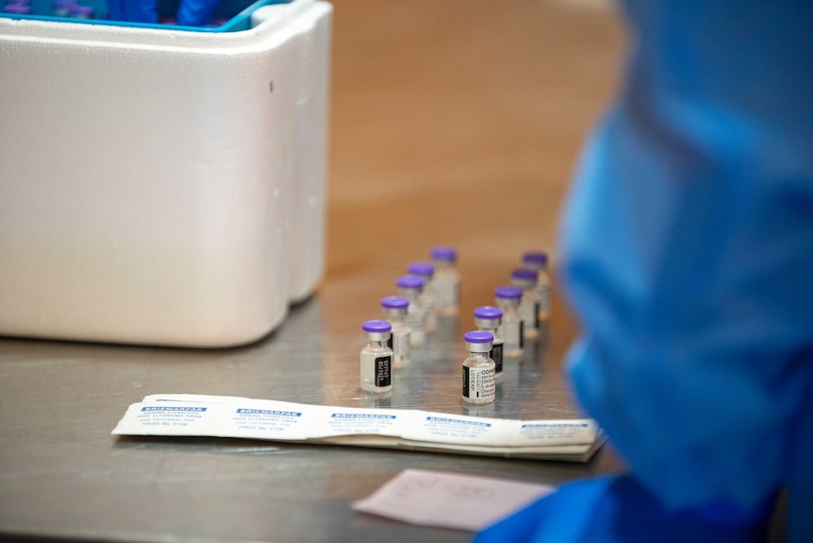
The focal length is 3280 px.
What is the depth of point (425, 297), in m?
1.798
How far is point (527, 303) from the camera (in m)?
1.791
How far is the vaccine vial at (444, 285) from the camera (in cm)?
183.5
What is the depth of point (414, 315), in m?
1.766
